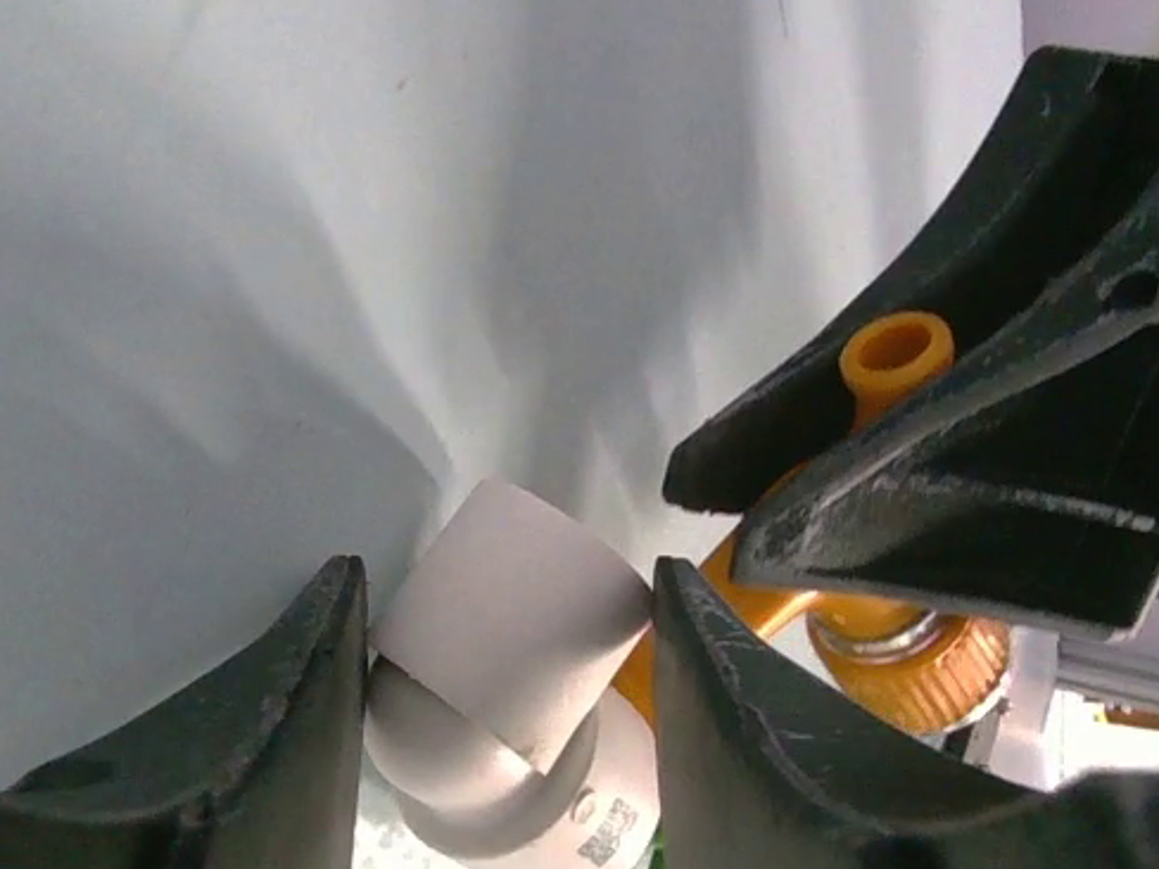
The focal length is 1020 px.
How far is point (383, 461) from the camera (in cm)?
15.5
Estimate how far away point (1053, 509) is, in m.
0.183
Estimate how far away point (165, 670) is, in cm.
12.8
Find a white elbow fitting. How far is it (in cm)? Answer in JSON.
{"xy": [514, 749], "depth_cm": 13.5}
